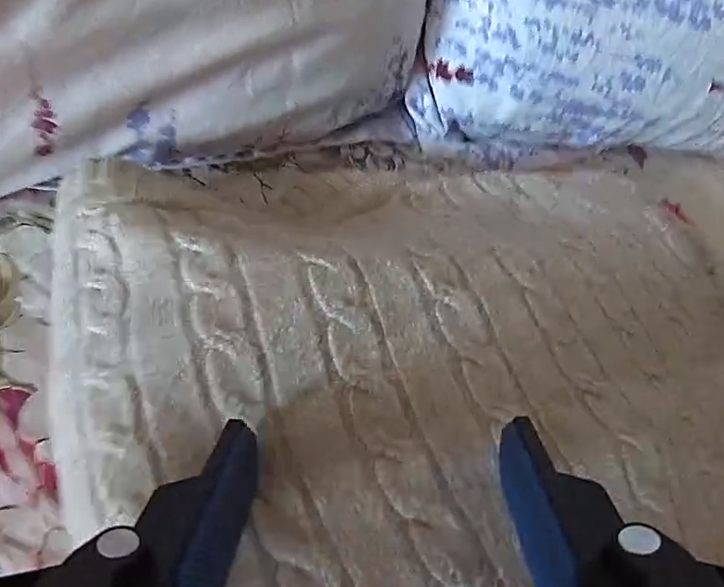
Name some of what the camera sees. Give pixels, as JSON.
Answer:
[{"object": "cream cable-knit garment", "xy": [384, 320]}]

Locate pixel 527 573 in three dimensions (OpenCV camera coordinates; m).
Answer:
(0.035, 0.060, 0.109)

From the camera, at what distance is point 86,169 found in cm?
17.3

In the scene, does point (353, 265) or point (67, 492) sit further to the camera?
point (353, 265)

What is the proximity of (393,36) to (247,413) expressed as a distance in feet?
0.56

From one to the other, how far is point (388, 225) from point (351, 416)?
70 millimetres

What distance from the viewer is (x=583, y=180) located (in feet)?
0.71

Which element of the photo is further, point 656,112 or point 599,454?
point 656,112

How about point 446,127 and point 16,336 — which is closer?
point 16,336

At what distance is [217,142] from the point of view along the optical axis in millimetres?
211

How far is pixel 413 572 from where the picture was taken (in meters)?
0.10

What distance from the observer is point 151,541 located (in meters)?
0.08

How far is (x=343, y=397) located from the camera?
12.8 centimetres

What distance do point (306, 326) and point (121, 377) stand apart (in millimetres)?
45

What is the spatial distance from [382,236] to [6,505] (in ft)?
0.47

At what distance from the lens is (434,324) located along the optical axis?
0.471ft

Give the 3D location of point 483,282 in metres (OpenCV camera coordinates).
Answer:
(0.034, -0.003, 0.156)

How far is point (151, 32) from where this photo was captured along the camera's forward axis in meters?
0.16
